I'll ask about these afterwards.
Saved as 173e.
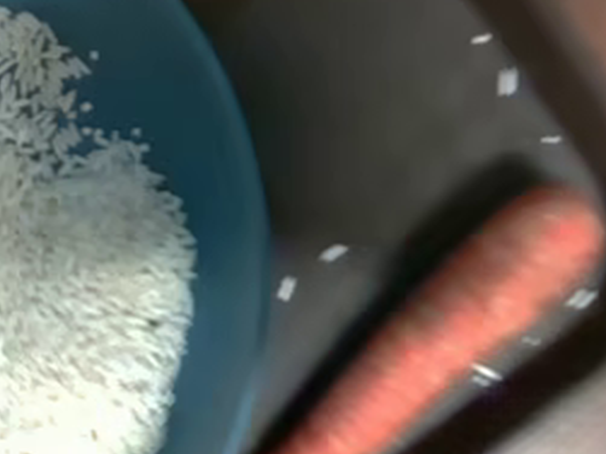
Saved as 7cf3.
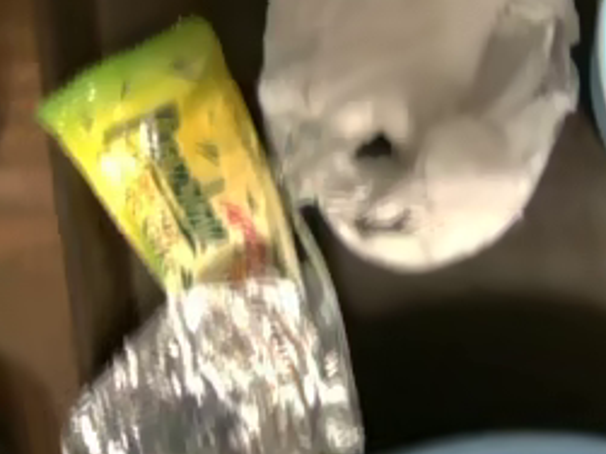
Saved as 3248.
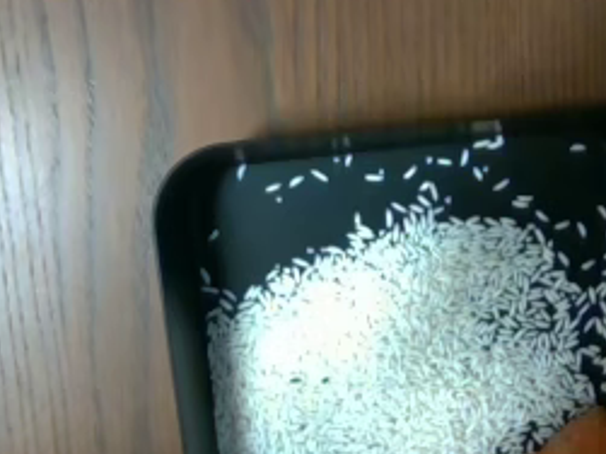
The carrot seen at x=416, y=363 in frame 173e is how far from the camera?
19.7 cm from the camera.
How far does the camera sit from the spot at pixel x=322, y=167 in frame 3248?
It's 29.9 cm away.
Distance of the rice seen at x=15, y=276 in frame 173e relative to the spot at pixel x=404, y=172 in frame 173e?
Best guess: 10.9 cm.
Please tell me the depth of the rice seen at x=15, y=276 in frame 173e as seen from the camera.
Estimated at 21.2 cm.
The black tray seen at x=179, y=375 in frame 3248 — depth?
I'd say 30.2 cm.
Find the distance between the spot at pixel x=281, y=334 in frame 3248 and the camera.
Its depth is about 30.7 cm.
